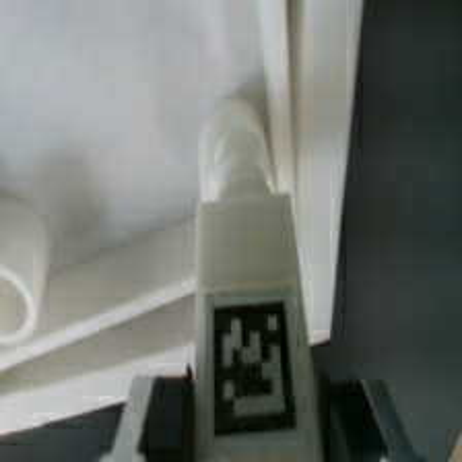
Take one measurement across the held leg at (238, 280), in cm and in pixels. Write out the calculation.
Physical size ≈ 2.9 cm
Opposite edges: (196, 280), (300, 280)
Size in pixels = 300 − 196 = 104 px
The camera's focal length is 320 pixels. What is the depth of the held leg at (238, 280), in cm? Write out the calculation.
Distance = focal length × physical size / size in pixels = 320 × 2.9 / 104 = 8.9 cm
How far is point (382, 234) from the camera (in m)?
0.21
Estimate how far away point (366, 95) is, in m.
0.17
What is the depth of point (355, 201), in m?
0.19
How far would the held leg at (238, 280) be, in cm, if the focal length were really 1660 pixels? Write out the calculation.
Distance = focal length × physical size / size in pixels = 1660 × 2.9 / 104 = 46.3 cm
